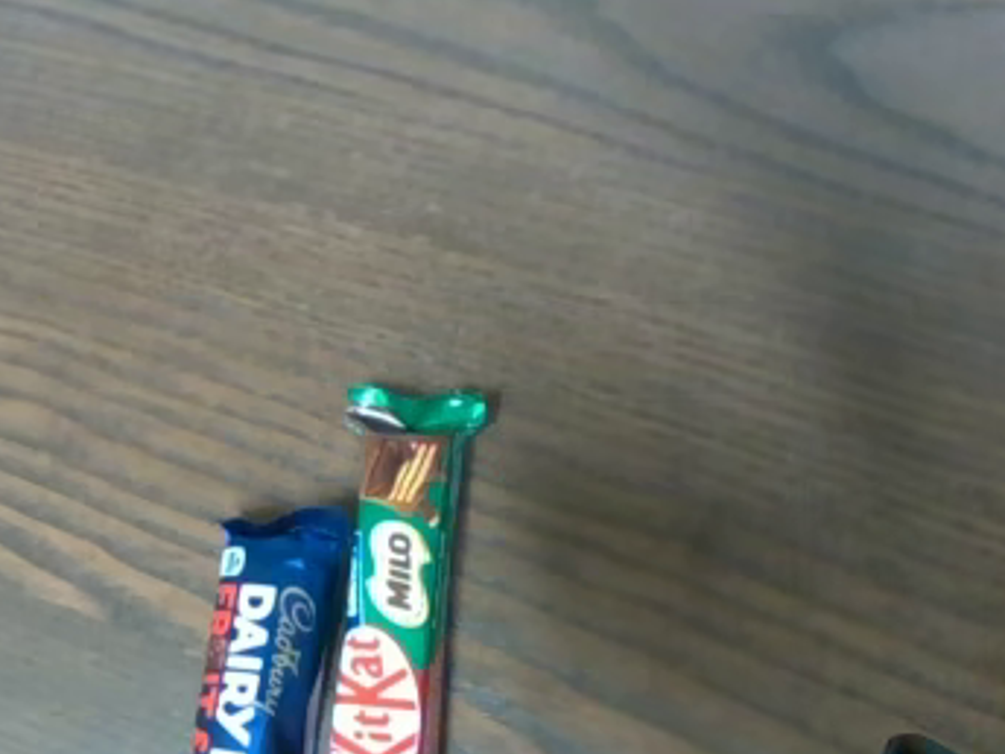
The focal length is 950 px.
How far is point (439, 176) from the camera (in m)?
0.311
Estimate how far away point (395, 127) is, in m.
0.319
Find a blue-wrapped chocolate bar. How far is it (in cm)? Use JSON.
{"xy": [284, 553], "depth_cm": 25.2}
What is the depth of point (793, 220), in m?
0.295
